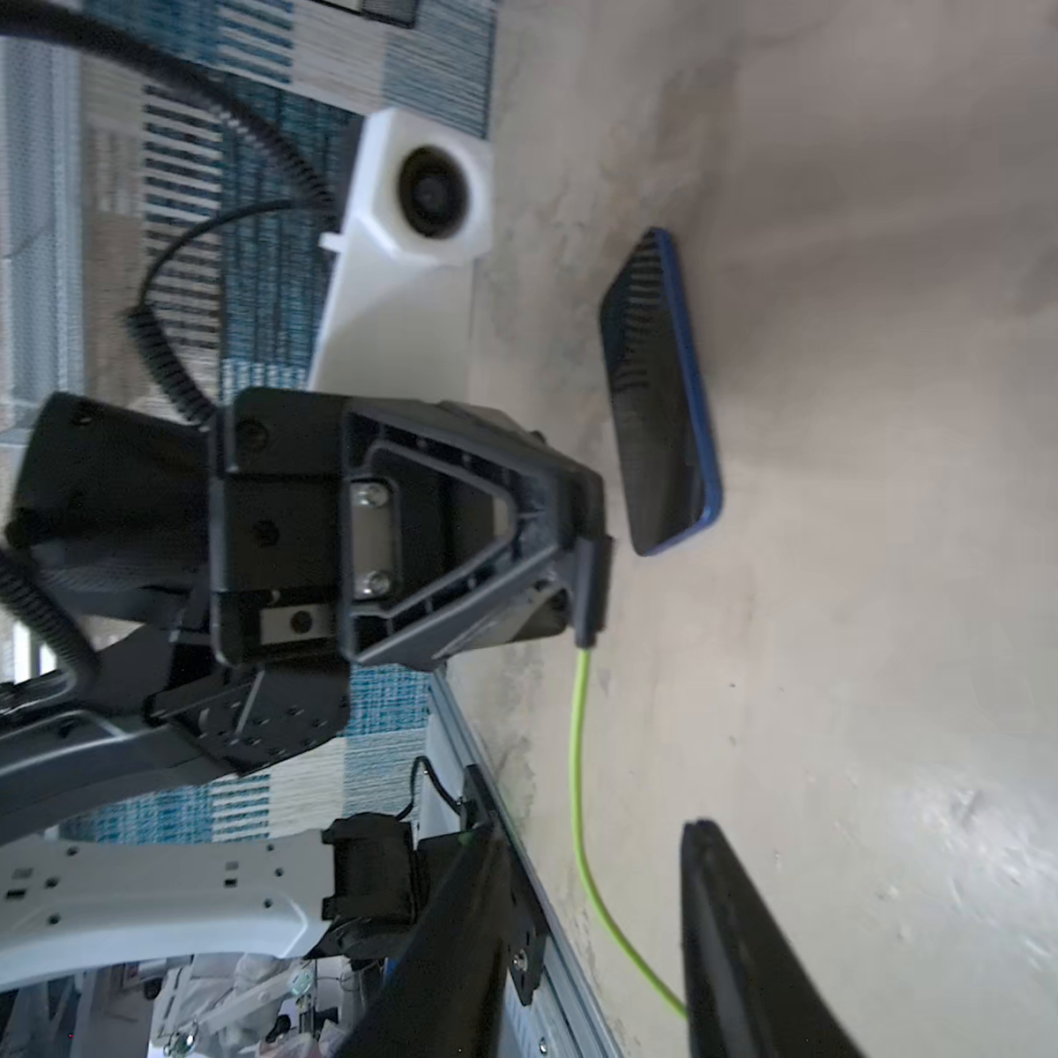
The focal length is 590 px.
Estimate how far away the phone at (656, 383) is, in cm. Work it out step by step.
Actual size ≈ 15.5 cm
Edge pixels: (636, 245), (680, 541)
Apparent size = sqrt((680 - 636)^2 + (541 - 245)^2) = 299 px
Distance = focal length * actual size / apparent size = 590 * 15.5 / 299 = 30.6 cm
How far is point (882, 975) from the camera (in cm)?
18.9
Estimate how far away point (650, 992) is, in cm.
31.0
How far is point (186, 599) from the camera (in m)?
0.219
